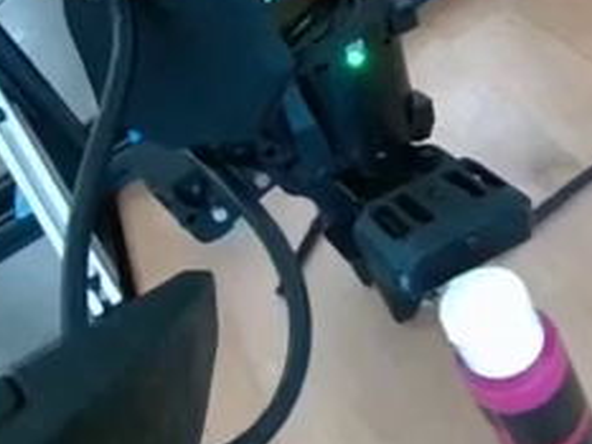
Do you think the spot at (62,432) or the spot at (229,135) is closer to the camera? Answer: The spot at (62,432).
Report the depth value at the spot at (351,29). Answer: 24.6 cm.
If I'm looking through this camera, how far away is the spot at (435,69)? Answer: 49.7 cm.
Where along the depth axis is the spot at (54,394), counting from the camera? Answer: 7.4 cm.
From the camera's point of view, is the spot at (400,24) more than 60 cm away? Answer: No.
